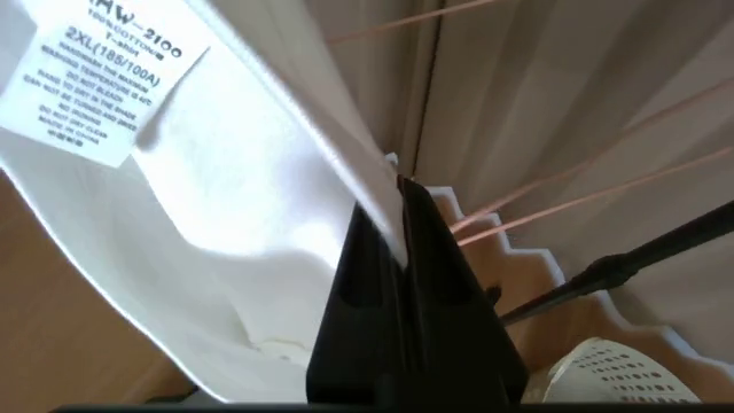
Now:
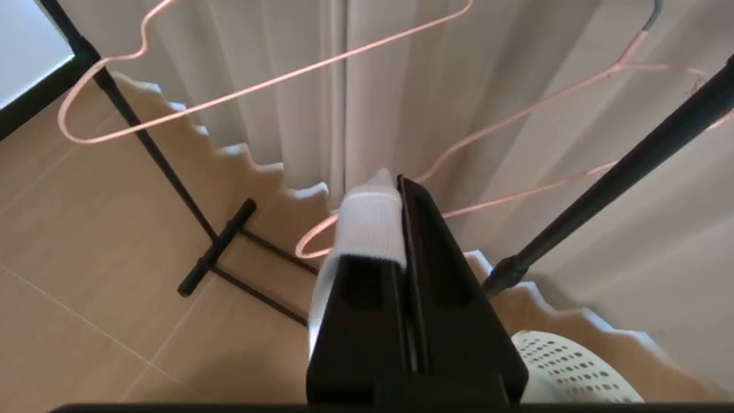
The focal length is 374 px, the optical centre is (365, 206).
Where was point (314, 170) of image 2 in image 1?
[385, 143]
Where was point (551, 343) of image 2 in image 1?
[621, 355]
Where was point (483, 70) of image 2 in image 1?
[595, 45]
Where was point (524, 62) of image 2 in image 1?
[651, 37]
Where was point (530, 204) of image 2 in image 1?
[622, 204]
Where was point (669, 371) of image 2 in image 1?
out of view
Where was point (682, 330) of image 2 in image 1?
out of view
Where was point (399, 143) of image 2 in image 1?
[481, 122]
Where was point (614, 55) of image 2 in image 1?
out of view
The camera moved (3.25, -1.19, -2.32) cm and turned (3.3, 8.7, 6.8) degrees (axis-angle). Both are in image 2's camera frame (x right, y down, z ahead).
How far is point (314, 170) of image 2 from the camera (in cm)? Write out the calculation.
In image 1: (385, 143)
Lens distortion: small
With the camera's turn undone = (385, 143) rotated by (-3.3, -8.7, -6.8) degrees = (322, 166)
Shift in x = 322 - 314 = 8 px, too small to triangulate
Depth ≈ 134.8 cm
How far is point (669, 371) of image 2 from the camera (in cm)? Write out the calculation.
In image 1: out of view, so can't triangulate
Depth ≈ 121.4 cm
